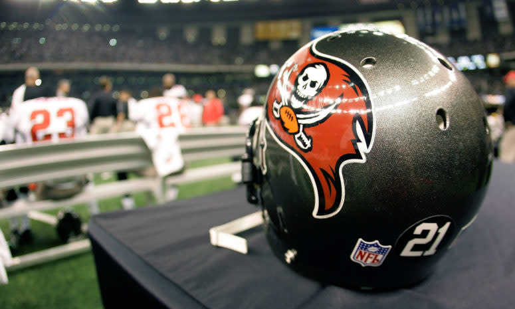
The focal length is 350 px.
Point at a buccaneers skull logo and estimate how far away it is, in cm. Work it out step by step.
Pixel: (321, 121)
Opposite edges: (308, 45), (336, 212)
Apparent size = √((336 - 308)² + (212 - 45)²) = 169 px
Real size ≈ 17.2 cm
Distance = focal length × real size / apparent size = 350 × 17.2 / 169 = 35.6 cm
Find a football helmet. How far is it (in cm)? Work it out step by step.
Pixel: (368, 159)
Opposite edges: (340, 284), (394, 35)
Apparent size = √((394 - 340)² + (284 - 35)²) = 255 px
Real size ≈ 25.7 cm
Distance = focal length × real size / apparent size = 350 × 25.7 / 255 = 35.3 cm
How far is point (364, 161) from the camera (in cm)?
34.0
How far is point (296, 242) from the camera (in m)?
0.395
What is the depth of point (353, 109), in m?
0.343
